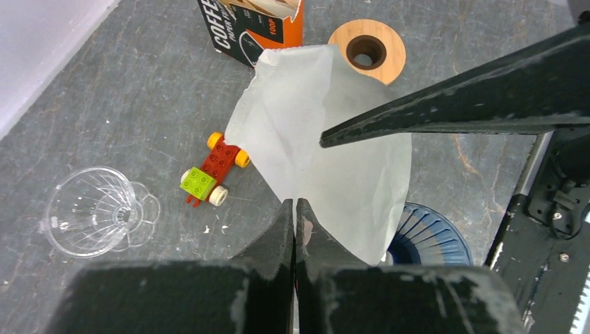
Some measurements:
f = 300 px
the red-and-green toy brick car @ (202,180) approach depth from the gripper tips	153 millimeters.
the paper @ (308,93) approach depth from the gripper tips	18 millimeters.
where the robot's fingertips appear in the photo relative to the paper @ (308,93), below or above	Below.
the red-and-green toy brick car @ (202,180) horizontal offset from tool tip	Left by 122 millimeters.
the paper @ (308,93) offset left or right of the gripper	Right by 6 millimeters.
